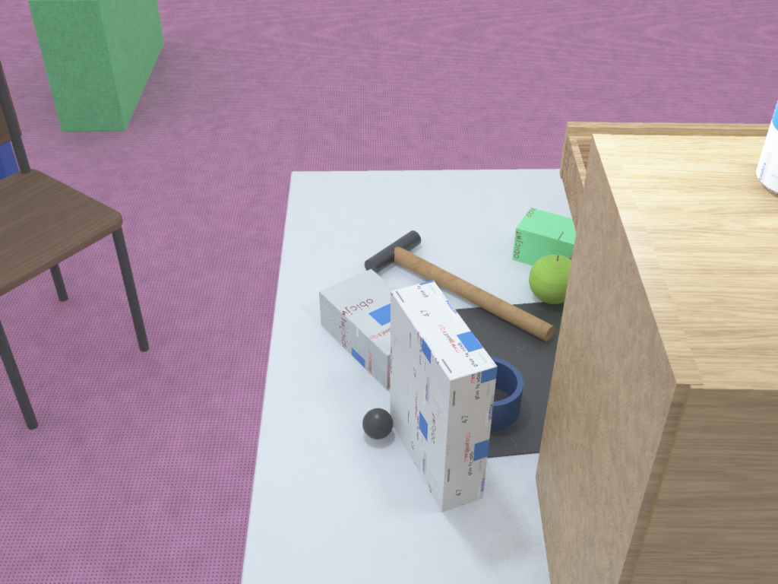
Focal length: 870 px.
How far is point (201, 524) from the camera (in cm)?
206.2
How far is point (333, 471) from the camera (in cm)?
108.0
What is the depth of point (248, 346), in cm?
255.0
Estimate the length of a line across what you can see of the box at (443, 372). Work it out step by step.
Physical size ~ 25.6 cm
Endpoints: (442, 511), (444, 295)
Size in the image = sqrt((444 - 442)**2 + (511 - 295)**2) = 216 px
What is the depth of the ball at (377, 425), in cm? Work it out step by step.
Physical size ~ 3.8 cm
Endpoints: (377, 408), (377, 439)
Size in the image = 439 - 408 = 31 px
Distance = focal length * physical size / size in the image = 870 * 3.8 / 31 = 106.6 cm
